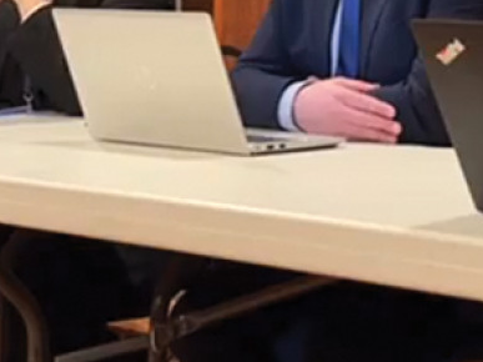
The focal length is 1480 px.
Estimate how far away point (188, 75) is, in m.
1.837
